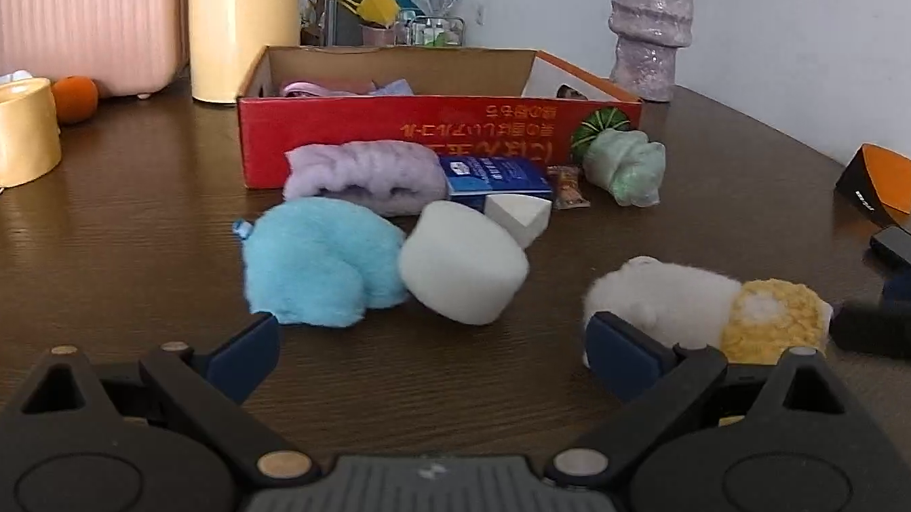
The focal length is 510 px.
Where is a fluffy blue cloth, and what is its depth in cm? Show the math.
Pixel: (319, 260)
Opposite edges: (244, 267), (397, 258)
Span in pixels = sqrt((397 - 244)^2 + (267 - 258)^2) = 153 px
True span: about 7.5 cm
Distance from the camera = focal length * true span / span in pixels = 510 * 7.5 / 153 = 25.0 cm
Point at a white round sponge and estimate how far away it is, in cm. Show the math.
Pixel: (462, 266)
Opposite edges: (410, 235), (514, 294)
Span in pixels = sqrt((514 - 410)^2 + (294 - 235)^2) = 120 px
True span: about 5.7 cm
Distance from the camera = focal length * true span / span in pixels = 510 * 5.7 / 120 = 24.2 cm
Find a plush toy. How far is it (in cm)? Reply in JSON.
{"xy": [681, 306], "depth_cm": 19.0}
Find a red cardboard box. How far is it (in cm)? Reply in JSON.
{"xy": [515, 104], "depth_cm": 37.6}
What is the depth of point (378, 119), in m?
0.36
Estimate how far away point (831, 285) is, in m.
0.28
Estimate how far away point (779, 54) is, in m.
0.67
